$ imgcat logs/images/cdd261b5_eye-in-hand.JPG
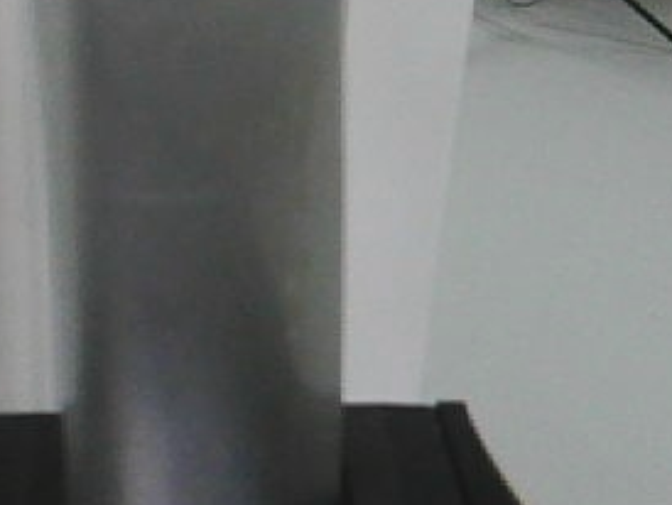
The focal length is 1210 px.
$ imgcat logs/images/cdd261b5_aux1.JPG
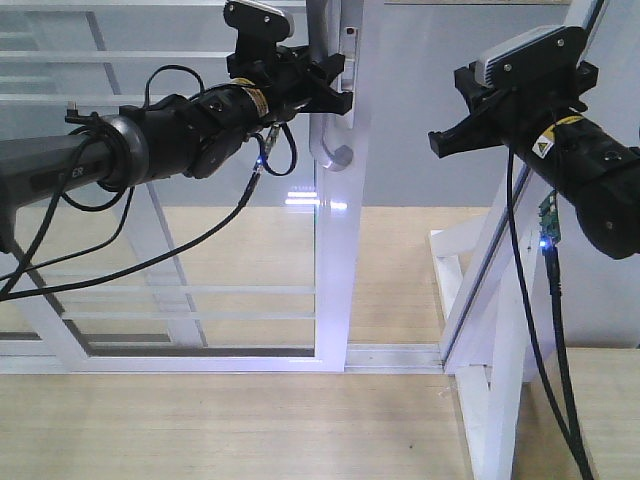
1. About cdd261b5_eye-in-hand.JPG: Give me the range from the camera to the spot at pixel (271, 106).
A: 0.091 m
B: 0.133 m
A
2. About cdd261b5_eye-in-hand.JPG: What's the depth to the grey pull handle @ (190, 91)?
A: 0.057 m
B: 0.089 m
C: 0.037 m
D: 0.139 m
B
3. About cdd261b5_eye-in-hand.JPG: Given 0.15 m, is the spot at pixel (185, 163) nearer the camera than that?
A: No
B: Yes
B
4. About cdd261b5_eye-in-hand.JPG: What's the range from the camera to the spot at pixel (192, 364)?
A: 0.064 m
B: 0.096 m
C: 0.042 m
B
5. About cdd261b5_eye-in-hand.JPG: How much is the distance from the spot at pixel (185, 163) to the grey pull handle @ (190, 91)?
0.006 m
